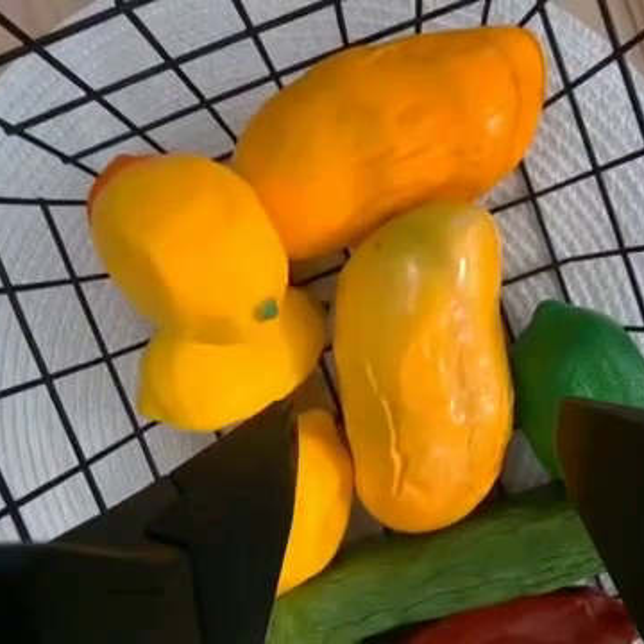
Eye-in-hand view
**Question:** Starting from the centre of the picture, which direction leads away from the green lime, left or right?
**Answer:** Left.

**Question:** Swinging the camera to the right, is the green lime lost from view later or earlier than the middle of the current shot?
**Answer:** Later.

